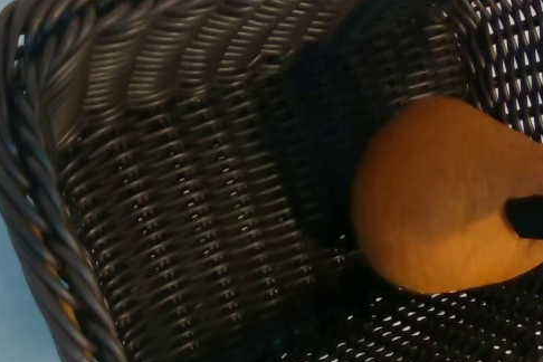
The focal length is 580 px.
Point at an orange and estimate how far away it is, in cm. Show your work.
Location: (441, 205)
Opposite edges: (425, 293), (495, 120)
Span in pixels = sqrt((495 - 425)^2 + (293 - 120)^2) = 187 px
Real span ≈ 5.6 cm
Distance = focal length * real span / span in pixels = 580 * 5.6 / 187 = 17.4 cm
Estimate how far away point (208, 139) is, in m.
0.182
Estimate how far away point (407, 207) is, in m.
0.172
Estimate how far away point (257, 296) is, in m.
0.197
